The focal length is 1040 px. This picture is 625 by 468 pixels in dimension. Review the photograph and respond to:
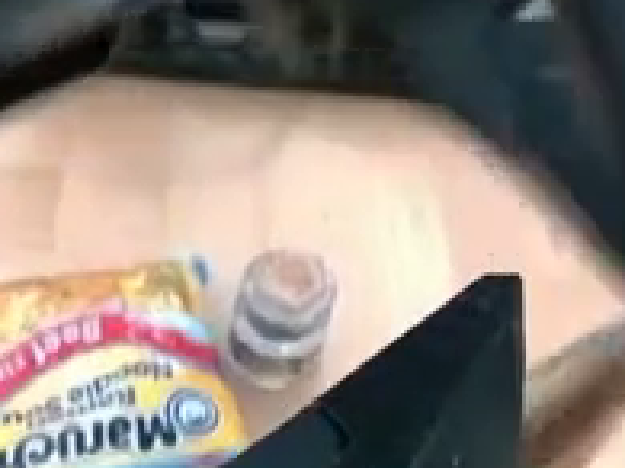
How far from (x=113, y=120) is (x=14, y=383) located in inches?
7.13

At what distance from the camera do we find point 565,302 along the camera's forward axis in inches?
21.14

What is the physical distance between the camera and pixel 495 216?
57.0 centimetres

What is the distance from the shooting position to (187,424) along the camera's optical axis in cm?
41.8

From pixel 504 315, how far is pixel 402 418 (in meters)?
0.023

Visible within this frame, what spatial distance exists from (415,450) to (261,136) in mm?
516

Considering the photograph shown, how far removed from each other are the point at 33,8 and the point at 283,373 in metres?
0.338

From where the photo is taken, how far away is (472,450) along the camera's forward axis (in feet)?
0.266

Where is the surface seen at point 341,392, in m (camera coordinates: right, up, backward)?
(0.003, -0.012, -0.081)

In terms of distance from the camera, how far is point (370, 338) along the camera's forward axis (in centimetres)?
50.8

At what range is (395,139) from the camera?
0.596 metres

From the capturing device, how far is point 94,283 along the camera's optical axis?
0.458 metres

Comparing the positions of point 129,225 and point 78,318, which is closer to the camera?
point 78,318

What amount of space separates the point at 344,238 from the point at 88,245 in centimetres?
11.9

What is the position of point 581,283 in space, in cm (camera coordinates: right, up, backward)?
(14.3, -2.8, -54.7)

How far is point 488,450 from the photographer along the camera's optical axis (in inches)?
3.41

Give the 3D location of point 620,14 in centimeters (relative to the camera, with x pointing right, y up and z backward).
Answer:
(4.1, 2.9, -13.4)

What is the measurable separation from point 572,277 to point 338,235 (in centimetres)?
12.6

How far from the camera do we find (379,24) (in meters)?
0.137
